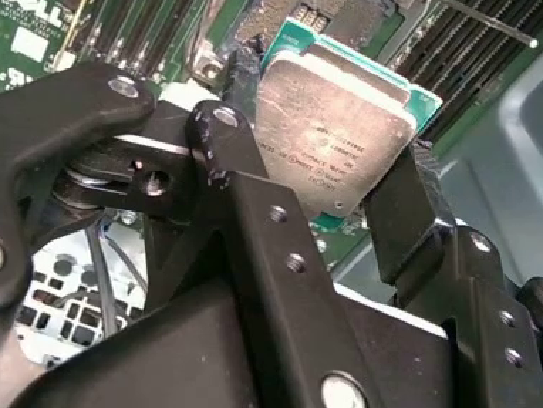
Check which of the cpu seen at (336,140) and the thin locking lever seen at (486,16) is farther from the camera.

The thin locking lever

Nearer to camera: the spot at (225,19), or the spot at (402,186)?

The spot at (402,186)

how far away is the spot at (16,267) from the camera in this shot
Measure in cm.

About 6.5 cm

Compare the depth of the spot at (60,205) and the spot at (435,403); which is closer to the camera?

The spot at (435,403)

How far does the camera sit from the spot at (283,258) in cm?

About 8.1 cm

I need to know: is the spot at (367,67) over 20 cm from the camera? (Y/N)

N

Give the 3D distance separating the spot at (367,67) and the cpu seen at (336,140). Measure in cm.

About 2.0 cm

